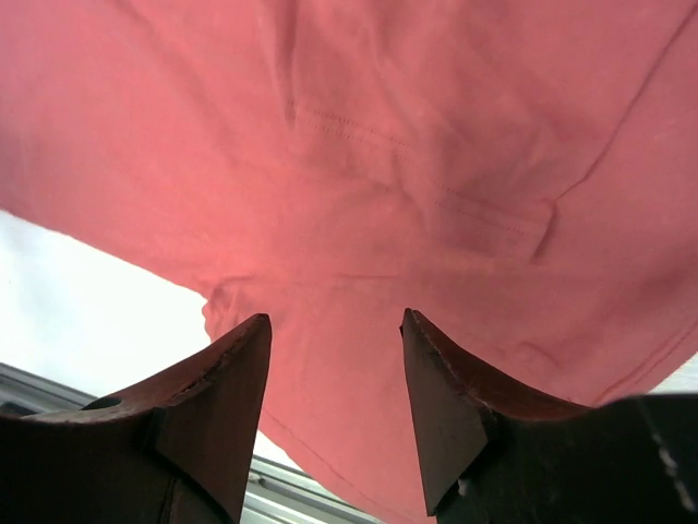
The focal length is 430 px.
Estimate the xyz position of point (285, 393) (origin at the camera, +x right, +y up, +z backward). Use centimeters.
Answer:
(-4.3, -8.3, -27.9)

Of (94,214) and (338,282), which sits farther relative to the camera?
(94,214)

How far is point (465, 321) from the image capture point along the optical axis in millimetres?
208

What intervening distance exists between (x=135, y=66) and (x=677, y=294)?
0.984 ft

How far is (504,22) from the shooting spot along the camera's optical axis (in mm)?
163

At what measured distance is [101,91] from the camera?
27.5 centimetres

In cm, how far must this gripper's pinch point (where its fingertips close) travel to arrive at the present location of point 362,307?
8.4

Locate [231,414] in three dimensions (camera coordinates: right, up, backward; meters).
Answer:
(-0.028, -0.035, -0.101)

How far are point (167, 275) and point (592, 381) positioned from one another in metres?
0.263

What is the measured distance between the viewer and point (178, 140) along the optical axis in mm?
257

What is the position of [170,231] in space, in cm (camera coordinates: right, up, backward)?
(-11.9, 2.2, -28.4)

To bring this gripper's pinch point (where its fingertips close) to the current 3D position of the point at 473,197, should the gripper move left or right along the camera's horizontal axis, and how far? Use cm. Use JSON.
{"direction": "right", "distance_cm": 5.8}

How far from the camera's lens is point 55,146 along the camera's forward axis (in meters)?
0.315

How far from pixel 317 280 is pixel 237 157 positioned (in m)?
0.082

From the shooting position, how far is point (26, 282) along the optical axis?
394 millimetres

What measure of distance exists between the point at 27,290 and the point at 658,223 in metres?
0.482

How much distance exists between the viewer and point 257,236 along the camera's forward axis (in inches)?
9.90

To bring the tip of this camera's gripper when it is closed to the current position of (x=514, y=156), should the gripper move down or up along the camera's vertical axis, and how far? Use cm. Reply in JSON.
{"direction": "up", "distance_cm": 6.3}

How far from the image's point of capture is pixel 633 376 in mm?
180

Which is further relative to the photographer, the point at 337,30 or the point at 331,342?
the point at 331,342

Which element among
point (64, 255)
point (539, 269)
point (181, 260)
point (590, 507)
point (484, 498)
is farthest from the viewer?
point (64, 255)

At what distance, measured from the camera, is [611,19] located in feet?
0.487

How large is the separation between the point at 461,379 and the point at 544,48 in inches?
5.38

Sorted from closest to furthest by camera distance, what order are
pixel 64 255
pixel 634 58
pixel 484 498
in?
pixel 484 498
pixel 634 58
pixel 64 255

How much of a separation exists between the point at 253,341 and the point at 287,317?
0.453 ft

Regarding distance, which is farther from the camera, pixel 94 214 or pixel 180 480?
pixel 94 214

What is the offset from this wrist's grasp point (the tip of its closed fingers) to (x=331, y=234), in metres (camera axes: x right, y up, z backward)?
(-0.005, 0.036, -0.079)
